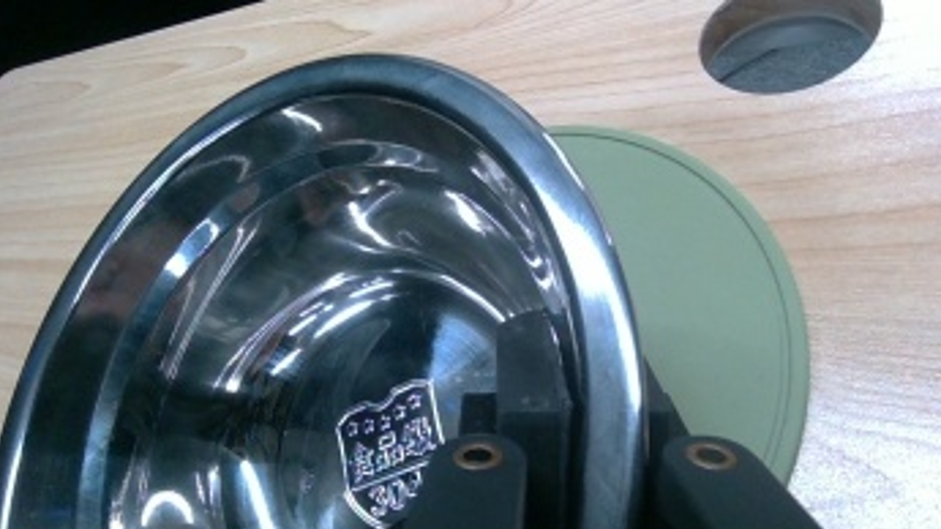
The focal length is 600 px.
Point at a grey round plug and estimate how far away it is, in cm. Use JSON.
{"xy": [786, 42], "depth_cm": 19.1}
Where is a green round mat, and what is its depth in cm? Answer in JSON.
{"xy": [705, 312], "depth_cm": 14.7}
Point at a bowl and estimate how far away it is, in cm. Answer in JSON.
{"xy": [298, 396], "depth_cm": 18.0}
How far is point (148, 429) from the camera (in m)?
0.17
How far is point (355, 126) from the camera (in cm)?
14.2
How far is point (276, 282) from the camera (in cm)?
18.0
